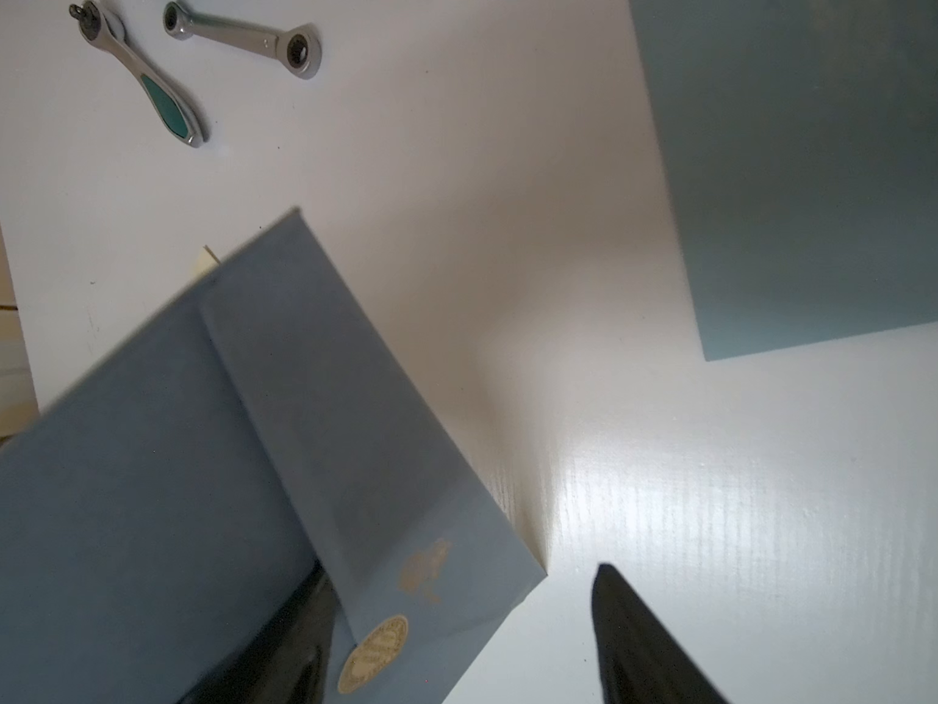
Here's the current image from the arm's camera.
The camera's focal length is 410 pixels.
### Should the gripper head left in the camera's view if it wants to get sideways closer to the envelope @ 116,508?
Yes

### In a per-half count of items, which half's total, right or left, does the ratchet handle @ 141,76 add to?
Left

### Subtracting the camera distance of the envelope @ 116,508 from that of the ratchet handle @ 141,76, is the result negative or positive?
Positive

